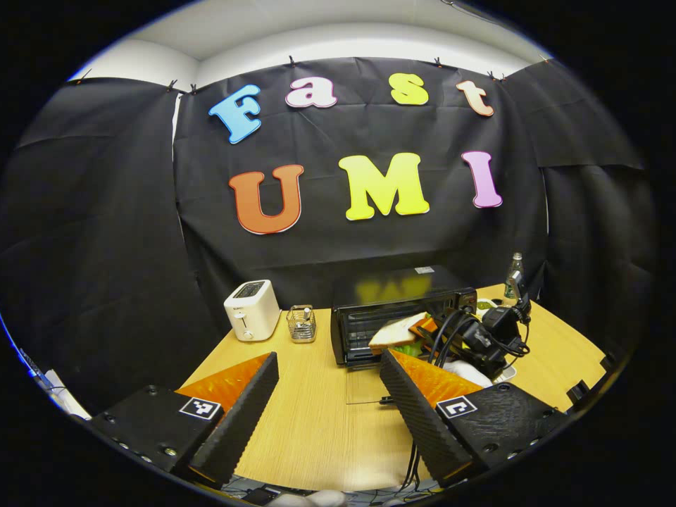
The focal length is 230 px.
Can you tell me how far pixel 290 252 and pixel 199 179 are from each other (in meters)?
0.560

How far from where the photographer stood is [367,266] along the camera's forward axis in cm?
91.8

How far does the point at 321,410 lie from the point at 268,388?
37.9cm

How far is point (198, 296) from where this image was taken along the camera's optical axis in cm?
83.9

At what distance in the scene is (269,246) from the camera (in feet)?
2.948

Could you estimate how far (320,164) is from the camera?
858mm

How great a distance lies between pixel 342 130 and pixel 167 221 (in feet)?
2.769

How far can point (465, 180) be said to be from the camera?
83.8 cm

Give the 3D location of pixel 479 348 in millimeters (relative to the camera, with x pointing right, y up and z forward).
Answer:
(185, -139, 224)

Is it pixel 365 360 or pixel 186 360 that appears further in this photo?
pixel 186 360

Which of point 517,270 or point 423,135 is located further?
point 423,135

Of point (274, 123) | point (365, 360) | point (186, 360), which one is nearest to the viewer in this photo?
point (365, 360)

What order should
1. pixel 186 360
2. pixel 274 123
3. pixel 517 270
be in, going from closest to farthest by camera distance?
1. pixel 517 270
2. pixel 186 360
3. pixel 274 123

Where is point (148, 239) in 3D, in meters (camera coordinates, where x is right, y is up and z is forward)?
(-0.703, 0.066, 0.616)

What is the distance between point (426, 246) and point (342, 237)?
0.358 metres

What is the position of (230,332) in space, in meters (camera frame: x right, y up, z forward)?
(-0.382, -0.320, 0.689)

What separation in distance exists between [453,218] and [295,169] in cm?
71.0

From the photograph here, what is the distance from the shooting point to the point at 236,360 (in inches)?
21.23

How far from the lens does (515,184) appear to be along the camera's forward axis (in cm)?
80.8

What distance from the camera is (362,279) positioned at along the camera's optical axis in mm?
631

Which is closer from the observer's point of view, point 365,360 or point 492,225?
point 365,360

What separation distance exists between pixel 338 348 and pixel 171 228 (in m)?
0.812

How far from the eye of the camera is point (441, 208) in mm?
874
